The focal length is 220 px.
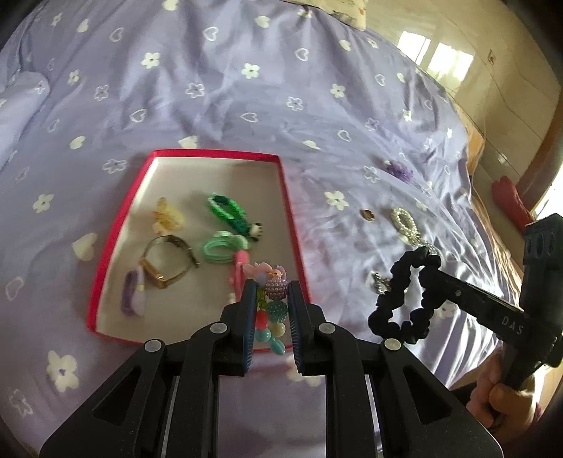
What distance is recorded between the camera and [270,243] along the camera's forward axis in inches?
10.22

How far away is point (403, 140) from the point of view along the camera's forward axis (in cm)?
55.4

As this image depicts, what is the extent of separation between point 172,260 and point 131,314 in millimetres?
76

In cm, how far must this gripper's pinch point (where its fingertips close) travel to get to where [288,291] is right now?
1.8

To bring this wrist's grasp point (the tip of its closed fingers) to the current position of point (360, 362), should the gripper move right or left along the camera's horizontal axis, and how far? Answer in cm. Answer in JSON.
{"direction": "right", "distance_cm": 3.0}

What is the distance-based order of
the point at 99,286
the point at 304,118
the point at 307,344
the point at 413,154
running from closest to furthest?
the point at 307,344, the point at 99,286, the point at 304,118, the point at 413,154

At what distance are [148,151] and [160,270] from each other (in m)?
0.229

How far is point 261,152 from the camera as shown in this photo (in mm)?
371

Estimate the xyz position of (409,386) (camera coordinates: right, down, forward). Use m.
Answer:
(0.046, 0.052, 0.048)

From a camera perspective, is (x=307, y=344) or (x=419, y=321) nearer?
(x=307, y=344)

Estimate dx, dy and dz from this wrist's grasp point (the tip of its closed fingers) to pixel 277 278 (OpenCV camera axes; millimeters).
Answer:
(3, -8, -8)

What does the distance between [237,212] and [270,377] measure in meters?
0.190

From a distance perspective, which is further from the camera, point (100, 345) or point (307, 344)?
point (100, 345)

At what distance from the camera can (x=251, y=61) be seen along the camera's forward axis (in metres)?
0.396

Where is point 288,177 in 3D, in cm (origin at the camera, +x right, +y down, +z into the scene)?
(2.8, -8.9, 35.0)

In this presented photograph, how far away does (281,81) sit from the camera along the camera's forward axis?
446 millimetres

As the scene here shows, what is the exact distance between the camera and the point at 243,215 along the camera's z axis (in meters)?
0.266

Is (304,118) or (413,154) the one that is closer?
(304,118)

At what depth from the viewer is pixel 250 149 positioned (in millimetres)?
371

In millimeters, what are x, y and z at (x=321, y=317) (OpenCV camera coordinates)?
(22, 37, 88)

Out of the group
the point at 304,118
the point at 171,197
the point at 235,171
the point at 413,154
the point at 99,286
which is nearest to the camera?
the point at 99,286

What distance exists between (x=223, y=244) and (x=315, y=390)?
175 millimetres

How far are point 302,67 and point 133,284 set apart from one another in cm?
58.3

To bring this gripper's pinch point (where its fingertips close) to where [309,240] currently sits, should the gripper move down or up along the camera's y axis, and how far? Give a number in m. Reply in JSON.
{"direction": "up", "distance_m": 0.023}

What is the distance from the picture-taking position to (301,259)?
0.220 metres

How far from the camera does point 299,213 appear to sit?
306mm

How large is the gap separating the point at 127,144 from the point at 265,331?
0.382 m
